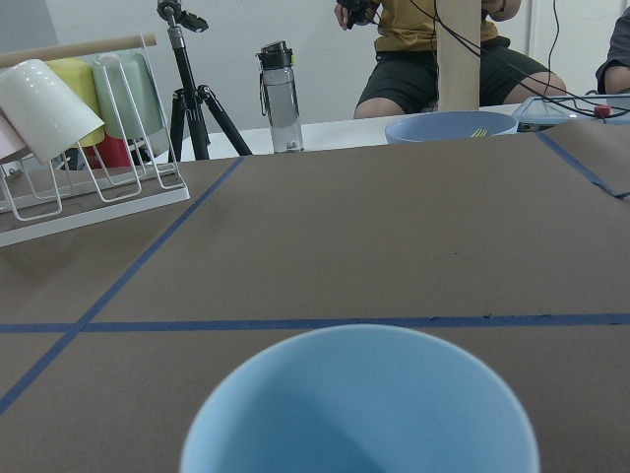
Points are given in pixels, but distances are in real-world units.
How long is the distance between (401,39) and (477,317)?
4.725 feet

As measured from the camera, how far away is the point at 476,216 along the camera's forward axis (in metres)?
0.394

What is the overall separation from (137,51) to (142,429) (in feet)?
1.388

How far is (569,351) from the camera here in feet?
0.776

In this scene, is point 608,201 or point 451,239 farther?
point 608,201

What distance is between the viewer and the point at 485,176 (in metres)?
0.476

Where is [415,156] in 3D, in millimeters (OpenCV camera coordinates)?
(125, -103, 569)

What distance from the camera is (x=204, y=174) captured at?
607mm

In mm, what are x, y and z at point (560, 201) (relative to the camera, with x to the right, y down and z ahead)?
(214, -33, 400)

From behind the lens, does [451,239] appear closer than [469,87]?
Yes

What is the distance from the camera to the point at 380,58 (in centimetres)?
158.2

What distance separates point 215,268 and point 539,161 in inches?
14.43

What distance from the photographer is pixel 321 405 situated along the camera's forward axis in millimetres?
132

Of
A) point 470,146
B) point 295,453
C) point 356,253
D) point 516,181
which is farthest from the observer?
point 470,146

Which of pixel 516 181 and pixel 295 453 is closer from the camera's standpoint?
pixel 295 453

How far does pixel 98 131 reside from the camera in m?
0.527

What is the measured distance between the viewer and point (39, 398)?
25.5 centimetres

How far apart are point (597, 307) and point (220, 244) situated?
28.7 cm

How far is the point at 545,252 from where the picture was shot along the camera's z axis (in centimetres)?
32.6

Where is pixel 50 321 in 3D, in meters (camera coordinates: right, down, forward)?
(-0.189, 0.059, 0.325)

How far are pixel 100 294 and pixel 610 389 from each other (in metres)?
0.335

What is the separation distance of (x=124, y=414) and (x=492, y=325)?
0.206 m

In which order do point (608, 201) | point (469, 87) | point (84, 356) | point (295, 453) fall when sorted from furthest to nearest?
point (469, 87) > point (608, 201) > point (84, 356) > point (295, 453)
